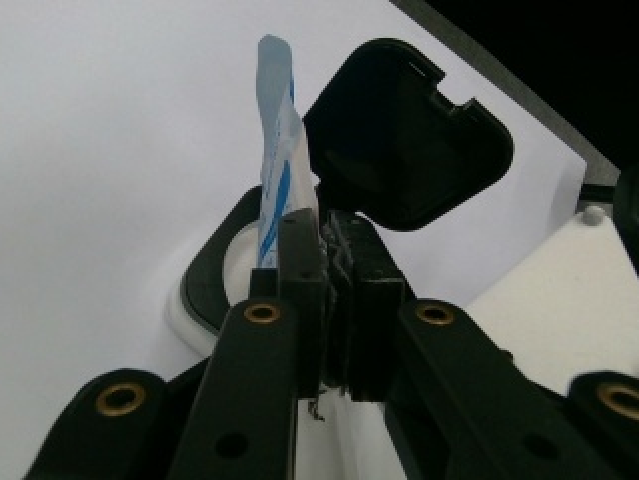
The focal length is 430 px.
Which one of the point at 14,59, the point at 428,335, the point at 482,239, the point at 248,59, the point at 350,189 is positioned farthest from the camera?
the point at 482,239

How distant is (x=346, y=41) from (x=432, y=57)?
0.092 metres

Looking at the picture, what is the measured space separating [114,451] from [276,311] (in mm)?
34

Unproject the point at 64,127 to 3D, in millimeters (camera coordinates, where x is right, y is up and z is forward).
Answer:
(-154, 69, 247)

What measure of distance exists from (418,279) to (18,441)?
0.866ft

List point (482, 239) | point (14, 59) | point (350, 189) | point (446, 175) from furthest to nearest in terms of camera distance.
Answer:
point (482, 239)
point (14, 59)
point (350, 189)
point (446, 175)

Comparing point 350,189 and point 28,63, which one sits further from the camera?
point 28,63

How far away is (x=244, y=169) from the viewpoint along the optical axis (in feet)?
0.958

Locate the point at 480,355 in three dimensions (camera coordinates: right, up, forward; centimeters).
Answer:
(2.4, -1.7, 6.7)

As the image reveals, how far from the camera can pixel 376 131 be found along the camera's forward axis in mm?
178

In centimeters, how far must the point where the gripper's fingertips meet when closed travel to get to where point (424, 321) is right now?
4.3

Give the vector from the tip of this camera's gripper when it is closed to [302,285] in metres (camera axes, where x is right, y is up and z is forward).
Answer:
(-0.002, -0.002, -0.031)

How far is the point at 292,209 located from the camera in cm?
12.2

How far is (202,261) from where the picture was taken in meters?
0.178

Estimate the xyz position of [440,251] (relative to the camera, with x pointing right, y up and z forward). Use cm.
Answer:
(9.3, -0.9, 34.6)

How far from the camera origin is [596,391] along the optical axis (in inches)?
2.56

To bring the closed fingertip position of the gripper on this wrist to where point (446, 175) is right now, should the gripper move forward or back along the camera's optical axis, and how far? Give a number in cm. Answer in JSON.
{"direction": "forward", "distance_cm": 6.7}

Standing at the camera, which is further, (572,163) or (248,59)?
(572,163)

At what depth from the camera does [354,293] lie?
8.4cm

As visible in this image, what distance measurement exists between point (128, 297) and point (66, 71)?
15.1 cm

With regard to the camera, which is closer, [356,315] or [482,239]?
[356,315]

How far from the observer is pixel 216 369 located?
60 millimetres

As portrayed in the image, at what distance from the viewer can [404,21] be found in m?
0.413

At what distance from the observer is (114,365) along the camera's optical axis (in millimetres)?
222

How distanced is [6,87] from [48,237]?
0.098m

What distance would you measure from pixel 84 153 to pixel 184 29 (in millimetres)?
125

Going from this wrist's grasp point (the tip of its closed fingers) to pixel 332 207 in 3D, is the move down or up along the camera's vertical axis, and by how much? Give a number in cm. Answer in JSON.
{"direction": "up", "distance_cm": 2.3}
